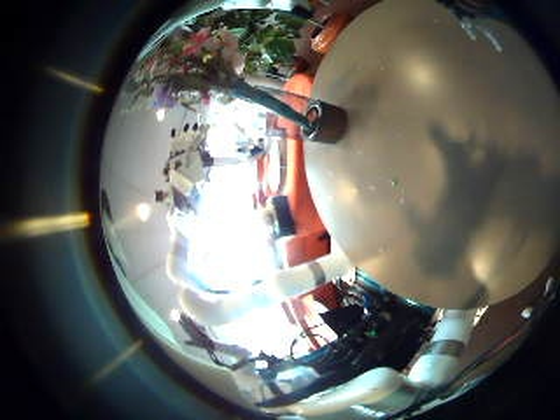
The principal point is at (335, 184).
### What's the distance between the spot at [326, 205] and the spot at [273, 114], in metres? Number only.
0.319

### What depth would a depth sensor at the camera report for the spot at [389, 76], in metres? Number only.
0.227

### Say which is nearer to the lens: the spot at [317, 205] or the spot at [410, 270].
spot at [410, 270]

